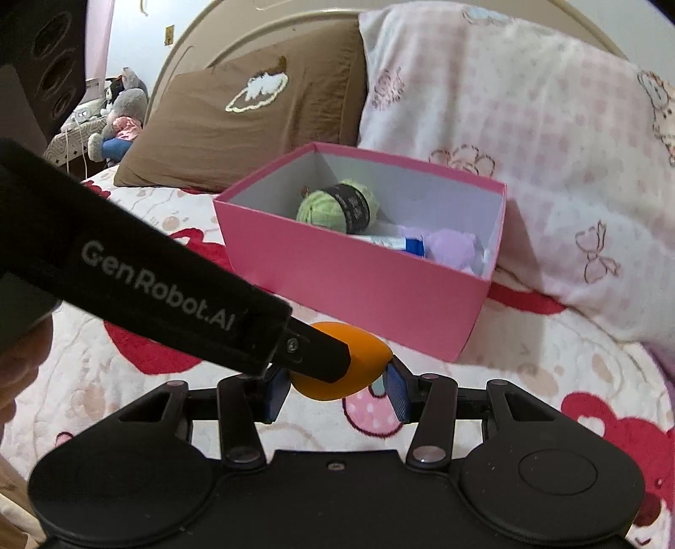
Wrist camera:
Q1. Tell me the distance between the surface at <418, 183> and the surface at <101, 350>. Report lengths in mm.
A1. 437 millimetres.

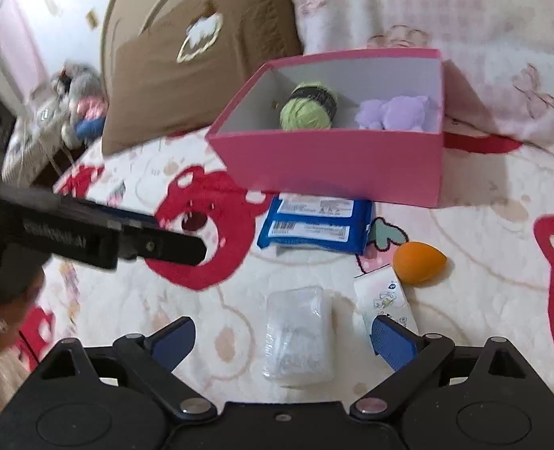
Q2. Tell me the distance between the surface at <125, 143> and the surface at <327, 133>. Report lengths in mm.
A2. 644 millimetres.

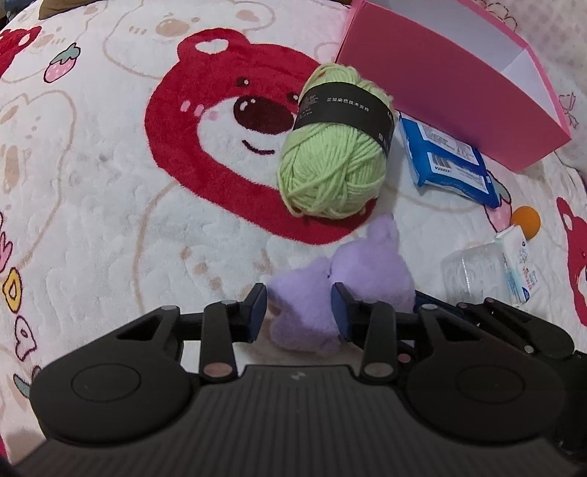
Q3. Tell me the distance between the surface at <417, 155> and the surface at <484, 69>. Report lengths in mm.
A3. 108 millimetres.

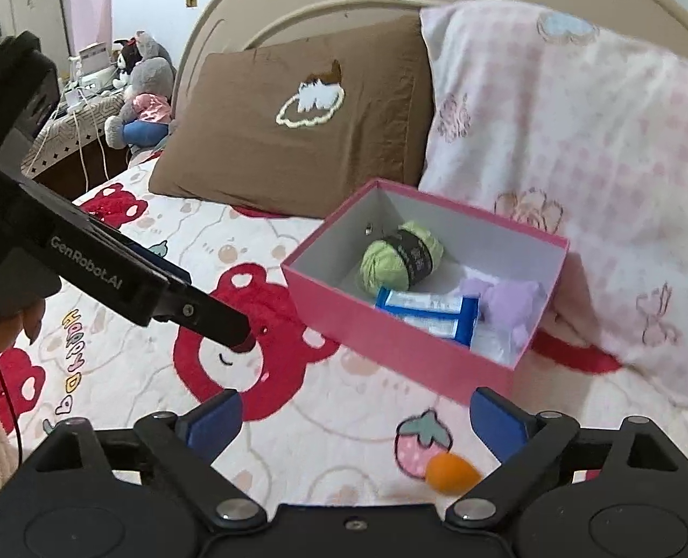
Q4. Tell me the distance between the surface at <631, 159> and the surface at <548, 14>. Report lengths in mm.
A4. 203 millimetres.

